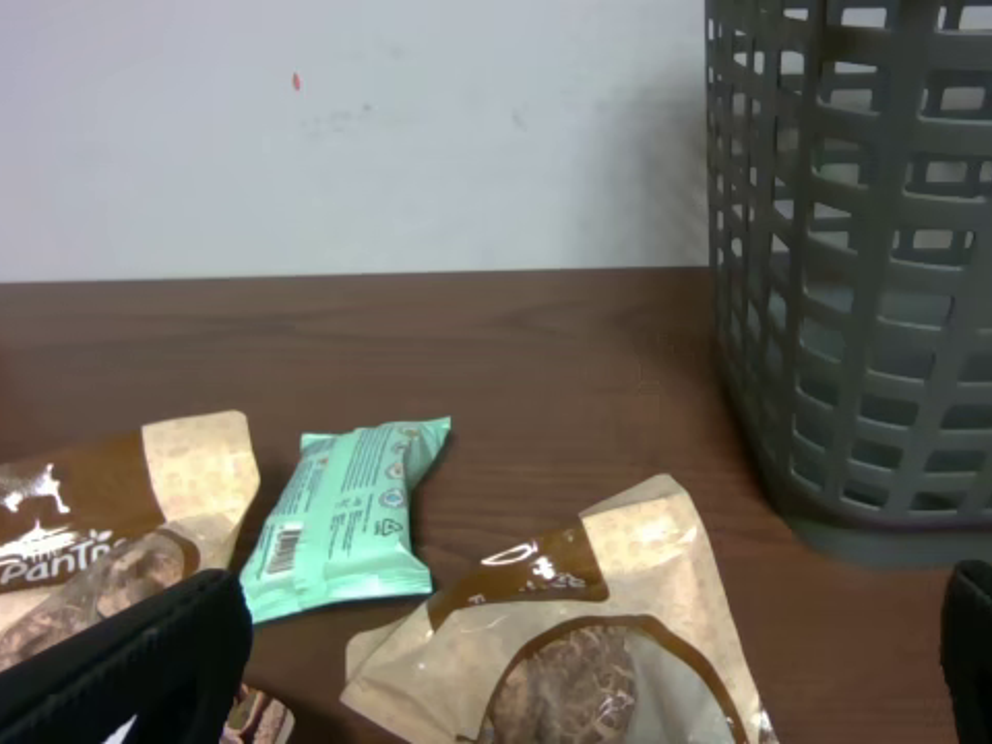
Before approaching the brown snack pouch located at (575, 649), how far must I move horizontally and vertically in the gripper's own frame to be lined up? To line the gripper up with the brown snack pouch located at (575, 649) in its own frame, it should move 0.2in right and 4.5in down.
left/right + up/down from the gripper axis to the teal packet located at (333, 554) To line the gripper up with the teal packet located at (333, 554) in its own frame, it should move 3.9in left and 4.9in down.
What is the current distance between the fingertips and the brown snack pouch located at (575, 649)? The brown snack pouch located at (575, 649) is located 5.8in from the end effector's fingertips.
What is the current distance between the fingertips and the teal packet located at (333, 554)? The teal packet located at (333, 554) is located 8.7in from the end effector's fingertips.
